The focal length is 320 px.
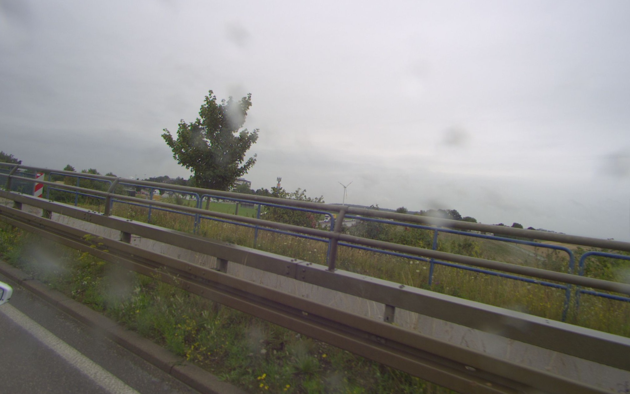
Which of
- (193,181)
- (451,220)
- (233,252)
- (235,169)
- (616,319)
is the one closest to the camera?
(451,220)

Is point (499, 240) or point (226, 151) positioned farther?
point (226, 151)

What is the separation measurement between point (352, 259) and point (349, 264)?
12cm

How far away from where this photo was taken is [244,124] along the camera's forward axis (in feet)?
53.2

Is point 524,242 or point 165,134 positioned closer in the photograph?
point 524,242

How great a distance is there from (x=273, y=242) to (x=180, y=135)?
8.65 m

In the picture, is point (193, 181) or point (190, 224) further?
point (193, 181)

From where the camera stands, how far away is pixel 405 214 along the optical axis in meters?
2.82

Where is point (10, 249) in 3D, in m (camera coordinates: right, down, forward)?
(-11.19, 1.55, 11.87)

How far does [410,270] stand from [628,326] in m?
3.26

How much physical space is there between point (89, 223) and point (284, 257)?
3.71 metres

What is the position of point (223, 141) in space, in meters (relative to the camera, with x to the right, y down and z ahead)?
(-4.44, -2.97, 15.43)

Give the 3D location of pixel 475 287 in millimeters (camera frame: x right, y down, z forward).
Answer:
(2898, 1427, 5877)

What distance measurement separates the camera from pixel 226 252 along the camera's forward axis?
26.2ft

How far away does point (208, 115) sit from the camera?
15422mm

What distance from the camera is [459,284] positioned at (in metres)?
6.17

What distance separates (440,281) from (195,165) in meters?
11.9

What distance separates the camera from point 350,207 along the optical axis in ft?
10.0

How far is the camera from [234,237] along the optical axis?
8302mm

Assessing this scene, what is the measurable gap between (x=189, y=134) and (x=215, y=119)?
1.51 m

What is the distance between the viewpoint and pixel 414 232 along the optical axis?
30.6ft

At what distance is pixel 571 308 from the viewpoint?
4655mm

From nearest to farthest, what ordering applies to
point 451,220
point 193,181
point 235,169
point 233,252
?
point 451,220, point 233,252, point 193,181, point 235,169
